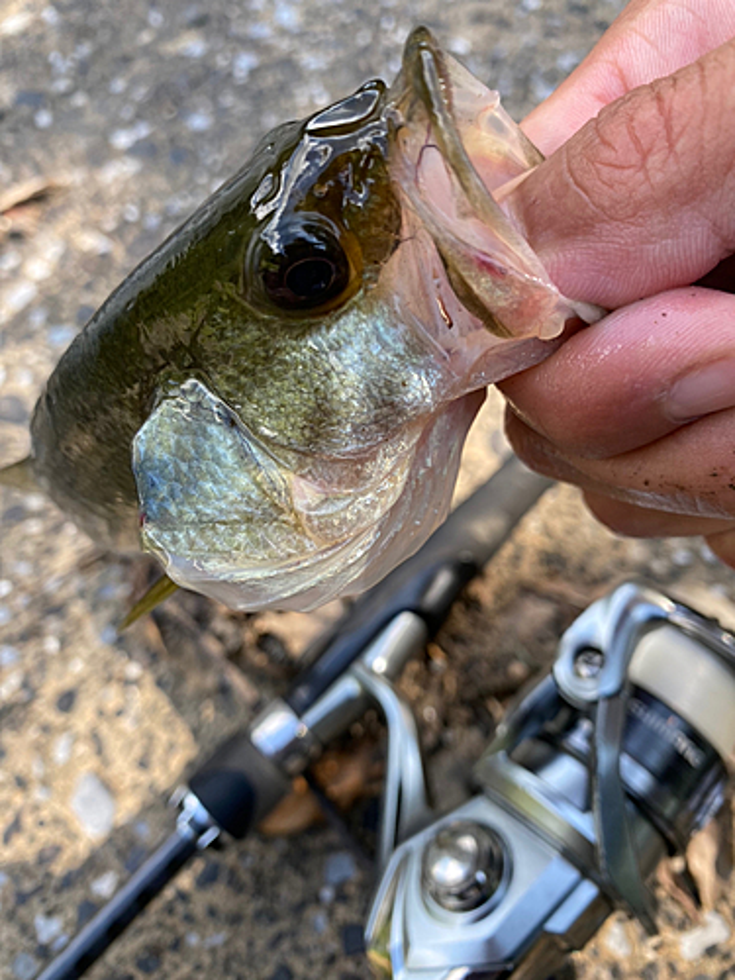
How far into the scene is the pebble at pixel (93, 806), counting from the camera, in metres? 0.244 m
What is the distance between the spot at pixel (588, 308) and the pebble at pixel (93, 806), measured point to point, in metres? 0.170 m
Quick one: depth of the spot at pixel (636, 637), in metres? 0.194 m
